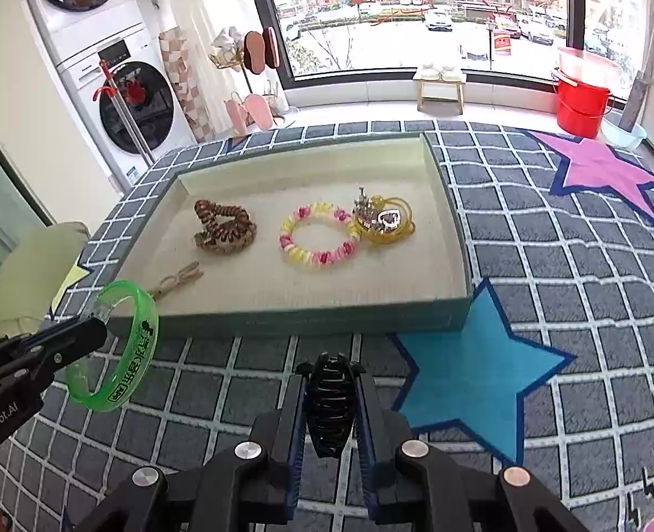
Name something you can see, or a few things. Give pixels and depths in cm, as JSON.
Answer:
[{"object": "blue star", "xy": [474, 371], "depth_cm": 18.4}]

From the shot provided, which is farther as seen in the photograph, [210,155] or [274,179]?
[210,155]

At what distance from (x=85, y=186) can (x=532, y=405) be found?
1219 mm

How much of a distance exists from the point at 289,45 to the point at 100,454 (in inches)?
84.97

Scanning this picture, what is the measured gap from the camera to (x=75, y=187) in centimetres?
84.2

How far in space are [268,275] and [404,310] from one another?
0.118m

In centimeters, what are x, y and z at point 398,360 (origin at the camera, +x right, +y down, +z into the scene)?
(4.4, 5.8, 19.9)

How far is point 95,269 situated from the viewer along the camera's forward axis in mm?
339

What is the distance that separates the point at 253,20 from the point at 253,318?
78.67 inches

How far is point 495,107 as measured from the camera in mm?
1607

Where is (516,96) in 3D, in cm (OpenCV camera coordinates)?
(106.6, -99.5, 153.1)

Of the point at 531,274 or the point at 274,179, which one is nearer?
the point at 531,274

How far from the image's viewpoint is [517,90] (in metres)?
1.505

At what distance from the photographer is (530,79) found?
1.439 meters

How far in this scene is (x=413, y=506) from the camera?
2.24 inches

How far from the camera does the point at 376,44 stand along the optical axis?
164.5 cm

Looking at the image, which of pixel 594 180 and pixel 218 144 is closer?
pixel 594 180

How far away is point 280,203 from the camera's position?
328mm
